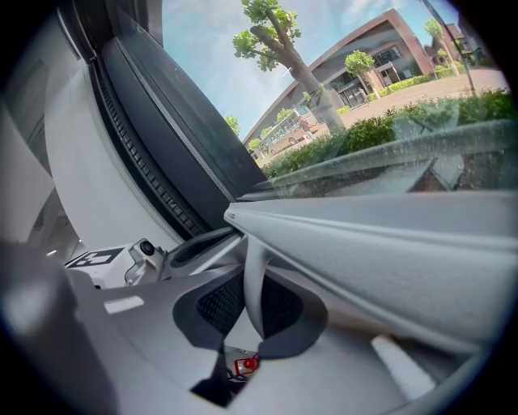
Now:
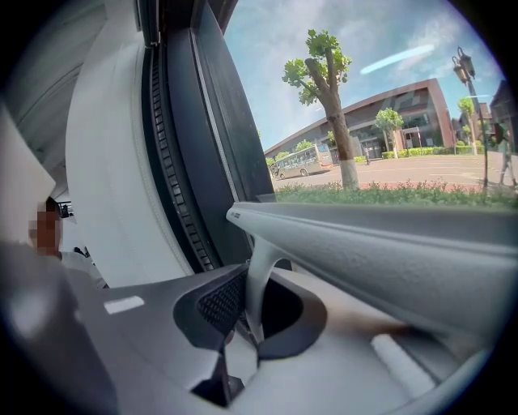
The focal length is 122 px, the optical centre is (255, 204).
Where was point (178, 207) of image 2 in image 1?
[118, 134]
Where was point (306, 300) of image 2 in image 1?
on the gripper
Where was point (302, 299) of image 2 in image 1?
on the gripper
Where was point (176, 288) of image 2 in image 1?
on the gripper
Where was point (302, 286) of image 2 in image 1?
on the gripper
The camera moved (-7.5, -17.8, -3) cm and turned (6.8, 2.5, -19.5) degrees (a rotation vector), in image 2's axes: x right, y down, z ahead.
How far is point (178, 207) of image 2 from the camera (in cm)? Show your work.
Same point in image 1: (118, 134)
Lens distortion: too large to triangulate
Depth ≈ 15.8 cm
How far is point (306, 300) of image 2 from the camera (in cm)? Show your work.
Same point in image 1: it moves with the camera, so can't triangulate
Depth ≈ 5.2 cm
